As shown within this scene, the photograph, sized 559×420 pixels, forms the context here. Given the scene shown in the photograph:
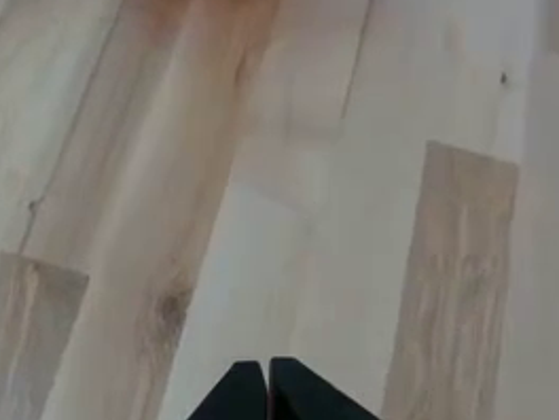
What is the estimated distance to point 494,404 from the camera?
0.951 feet

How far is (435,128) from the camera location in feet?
1.141

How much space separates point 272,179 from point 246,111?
3.8cm

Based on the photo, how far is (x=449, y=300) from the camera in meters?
0.307

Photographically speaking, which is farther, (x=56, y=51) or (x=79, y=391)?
(x=56, y=51)

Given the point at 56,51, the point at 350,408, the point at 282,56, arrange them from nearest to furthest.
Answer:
the point at 350,408
the point at 56,51
the point at 282,56

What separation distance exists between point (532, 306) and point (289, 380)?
0.804 ft

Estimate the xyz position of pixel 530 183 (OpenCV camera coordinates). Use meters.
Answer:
(0.118, -0.012, 0.344)

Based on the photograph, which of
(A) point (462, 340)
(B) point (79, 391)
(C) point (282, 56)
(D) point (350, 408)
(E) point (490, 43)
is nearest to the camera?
(D) point (350, 408)

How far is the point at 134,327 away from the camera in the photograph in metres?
0.274

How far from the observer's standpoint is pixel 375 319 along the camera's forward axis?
29.7cm

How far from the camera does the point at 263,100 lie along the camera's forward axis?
1.105ft

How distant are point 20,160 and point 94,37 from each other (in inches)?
3.00

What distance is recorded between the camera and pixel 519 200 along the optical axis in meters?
0.338

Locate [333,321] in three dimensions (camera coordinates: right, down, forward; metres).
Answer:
(0.022, 0.048, 0.293)

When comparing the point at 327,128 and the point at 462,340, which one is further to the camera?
the point at 327,128

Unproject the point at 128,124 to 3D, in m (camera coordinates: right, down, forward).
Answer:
(-0.071, -0.039, 0.317)

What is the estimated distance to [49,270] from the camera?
0.278 meters

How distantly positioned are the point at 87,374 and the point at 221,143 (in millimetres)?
123

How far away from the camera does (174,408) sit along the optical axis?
263mm

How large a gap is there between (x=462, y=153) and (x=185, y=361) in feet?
0.553

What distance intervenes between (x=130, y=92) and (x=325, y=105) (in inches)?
3.70

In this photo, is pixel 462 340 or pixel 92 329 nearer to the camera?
pixel 92 329
